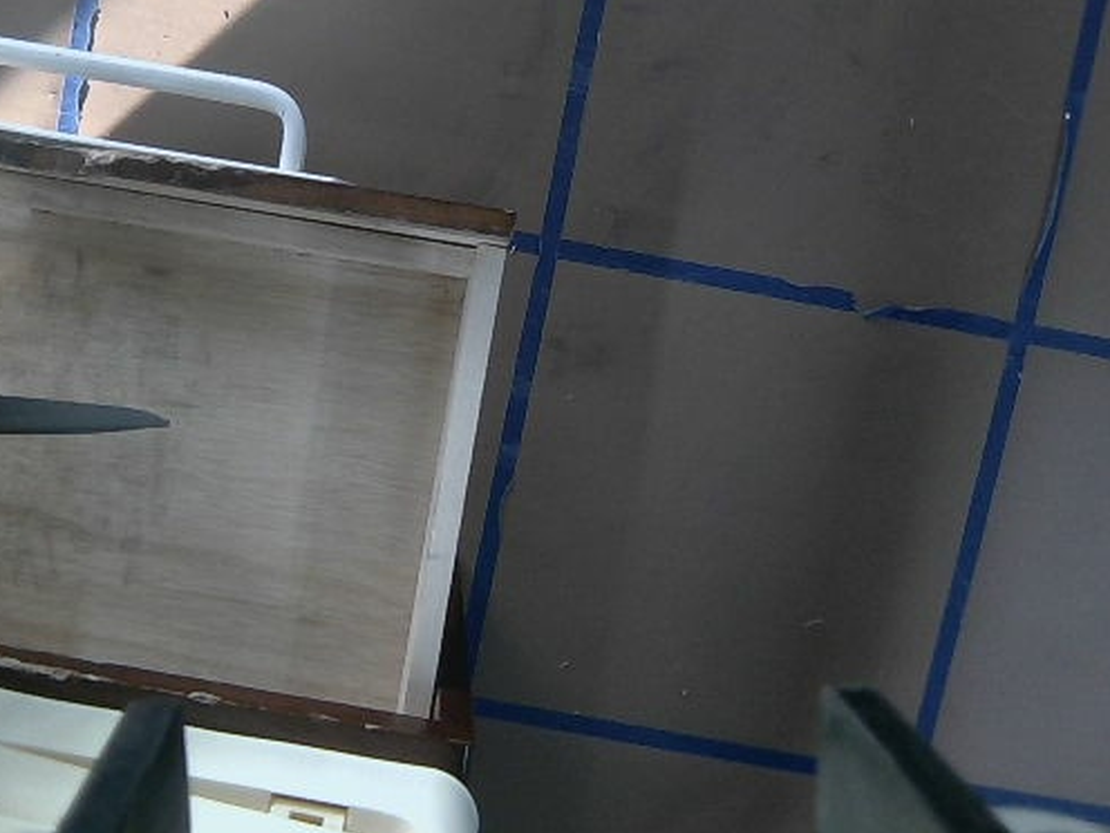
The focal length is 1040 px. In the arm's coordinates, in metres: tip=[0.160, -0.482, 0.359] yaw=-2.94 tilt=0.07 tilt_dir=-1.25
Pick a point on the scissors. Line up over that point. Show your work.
Scissors: at (12, 417)
Going straight down, the gripper lands at: (462, 478)
Error right in the image ≈ -0.155 m
Error up in the image ≈ 0.026 m
Image right, in the arm's axes = (cos(yaw), sin(yaw)) = (cos(-2.94), sin(-2.94)) = (-0.980, -0.200)
Image up, in the arm's axes = (-sin(yaw), cos(yaw)) = (0.200, -0.980)
Move = error right × image right + error up × image up = -0.155 × (-0.980, -0.200) + 0.026 × (0.200, -0.980) = (0.157, 0.006) m
Goal = tip + move = (0.160, -0.482) + (0.157, 0.006) = (0.317, -0.476) m
Length of the move = √(0.157² + 0.006²) = 0.157 m
Lined up before moving (within 0.02 m)? 0.157 ≥ 0.02, so no
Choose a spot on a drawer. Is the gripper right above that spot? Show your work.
Drawer: at (323, 466)
Going straight down, the gripper lands at: (462, 478)
Error right in the image ≈ -0.052 m
Error up in the image ≈ 0.001 m
Image right, in the arm's axes = (cos(yaw), sin(yaw)) = (cos(-2.94), sin(-2.94)) = (-0.980, -0.200)
Image up, in the arm's axes = (-sin(yaw), cos(yaw)) = (0.200, -0.980)
Move = error right × image right + error up × image up = -0.052 × (-0.980, -0.200) + 0.001 × (0.200, -0.980) = (0.051, 0.009) m
Goal = tip + move = (0.160, -0.482) + (0.051, 0.009) = (0.211, -0.473) m
Length of the move = √(0.051² + 0.009²) = 0.052 m
Lined up (within 0.02 m)? 0.052 ≥ 0.02, so no
